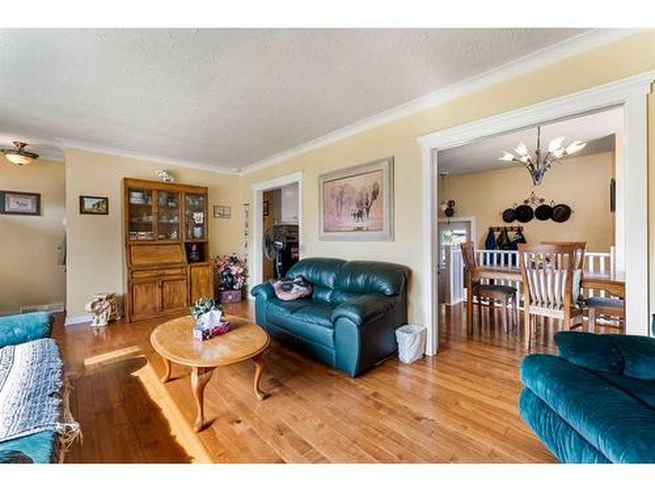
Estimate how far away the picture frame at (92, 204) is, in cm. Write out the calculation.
Edges: (79, 204), (108, 206)
Actual size ≈ 41.2 cm
Size in pixels = √((108 - 79)² + (206 - 204)²) = 29 px
Focal length ≈ 280 px
Distance = focal length · actual size / size in pixels = 280 · 41.2 / 29 = 397.8 cm
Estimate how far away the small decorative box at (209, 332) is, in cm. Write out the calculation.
Edges: (193, 335), (230, 326)
Actual size ≈ 27.9 cm
Size in pixels = √((230 - 193)² + (335 - 326)²) = 38 px
Distance = focal length · actual size / size in pixels = 280 · 27.9 / 38 = 205.6 cm
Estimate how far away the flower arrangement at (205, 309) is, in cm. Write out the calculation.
Edges: (190, 310), (221, 305)
Actual size ≈ 23.7 cm
Size in pixels = √((221 - 190)² + (310 - 305)²) = 31 px
Distance = focal length · actual size / size in pixels = 280 · 23.7 / 31 = 214.1 cm
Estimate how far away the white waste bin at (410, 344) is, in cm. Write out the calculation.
Edges: (410, 323), (410, 363)
Actual size ≈ 36.2 cm
Size in pixels = 363 - 323 = 40 px
Distance = focal length · actual size / size in pixels = 280 · 36.2 / 40 = 253.4 cm
